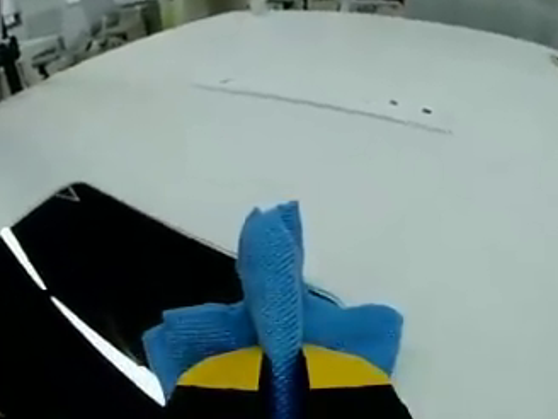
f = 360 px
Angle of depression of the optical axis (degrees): 38°
